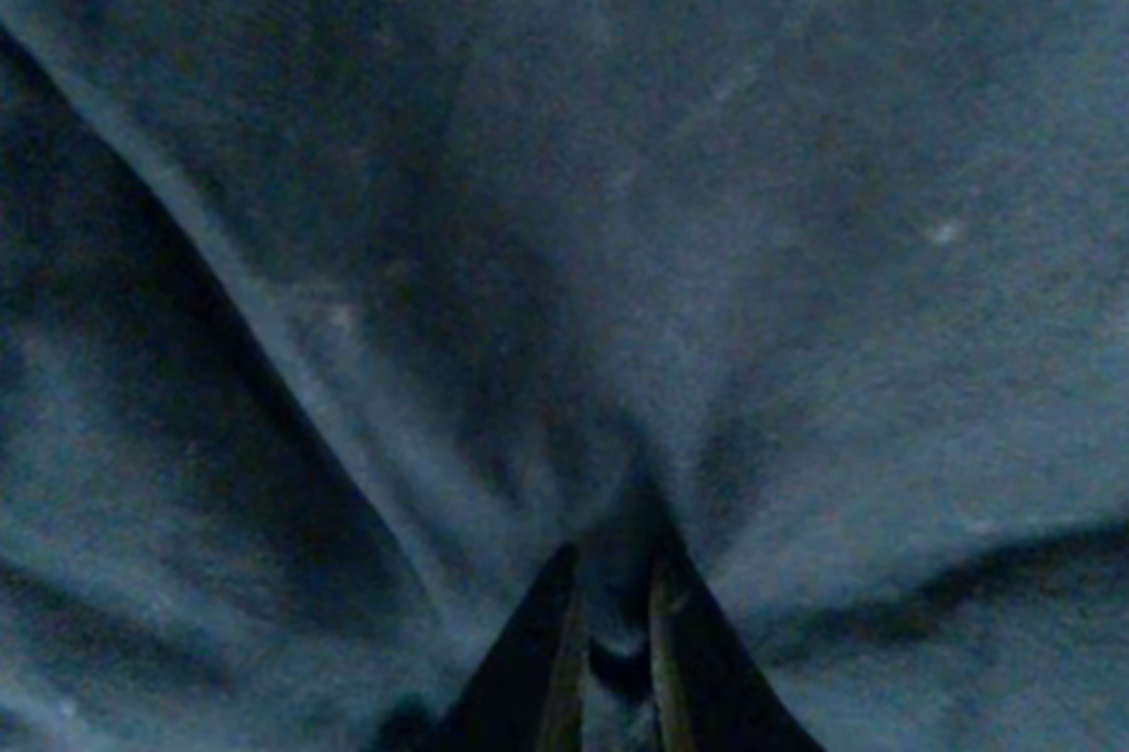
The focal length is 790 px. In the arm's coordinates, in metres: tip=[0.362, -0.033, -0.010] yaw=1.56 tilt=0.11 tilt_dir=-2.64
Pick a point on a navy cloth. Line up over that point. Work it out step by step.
Navy cloth: pixel (460, 223)
Going straight down, the gripper lands at: (619, 584)
Gap right in the image ≈ -0.018 m
Gap up in the image ≈ 0.045 m
Image right, in the arm's axes = (cos(yaw), sin(yaw)) = (cos(1.56), sin(1.56)) = (0.011, 1.000)
Image up, in the arm's axes = (-sin(yaw), cos(yaw)) = (-1.000, 0.011)
Move = gap right · image right + gap up · image up = -0.018 · (0.011, 1.000) + 0.045 · (-1.000, 0.011) = (-0.045, -0.018) m
Goal = tip + move = (0.362, -0.033) + (-0.045, -0.018) = (0.317, -0.051) m
Length of the move = √((-0.045)² + (-0.018)²) = 0.048 m
Lined up already (within 0.02 m)? 0.048 ≥ 0.02, so no
